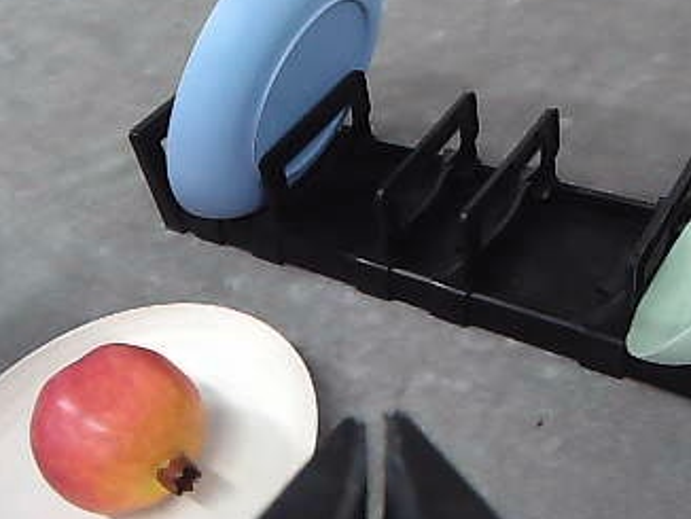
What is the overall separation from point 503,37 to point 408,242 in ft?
0.861

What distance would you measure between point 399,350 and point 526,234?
0.109 metres

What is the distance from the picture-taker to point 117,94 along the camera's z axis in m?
0.793

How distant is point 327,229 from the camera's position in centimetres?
59.3

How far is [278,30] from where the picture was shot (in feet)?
1.632

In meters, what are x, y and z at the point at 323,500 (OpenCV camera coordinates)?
(-0.002, 0.025, 0.099)

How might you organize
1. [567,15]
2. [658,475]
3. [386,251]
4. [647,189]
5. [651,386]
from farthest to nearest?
[567,15] → [647,189] → [386,251] → [651,386] → [658,475]

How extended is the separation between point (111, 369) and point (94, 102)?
39.7 centimetres

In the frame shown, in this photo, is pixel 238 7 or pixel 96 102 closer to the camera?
pixel 238 7

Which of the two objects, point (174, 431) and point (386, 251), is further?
point (386, 251)

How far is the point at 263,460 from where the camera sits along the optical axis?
0.483 meters

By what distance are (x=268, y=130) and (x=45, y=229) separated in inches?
8.61

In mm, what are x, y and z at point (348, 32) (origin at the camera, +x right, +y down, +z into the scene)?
(2, -136, 568)

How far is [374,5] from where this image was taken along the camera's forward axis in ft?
1.898

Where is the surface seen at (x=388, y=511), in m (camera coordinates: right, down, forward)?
(0.005, 0.027, 0.102)

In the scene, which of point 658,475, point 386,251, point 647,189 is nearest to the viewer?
point 658,475

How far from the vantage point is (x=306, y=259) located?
0.583m

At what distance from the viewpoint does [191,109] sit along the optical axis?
49.5 cm

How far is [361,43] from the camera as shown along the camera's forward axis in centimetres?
59.1

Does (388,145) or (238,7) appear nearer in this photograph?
(238,7)

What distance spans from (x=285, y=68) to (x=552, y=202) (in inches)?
7.21

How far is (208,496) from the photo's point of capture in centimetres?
47.6

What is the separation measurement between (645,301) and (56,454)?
0.293m
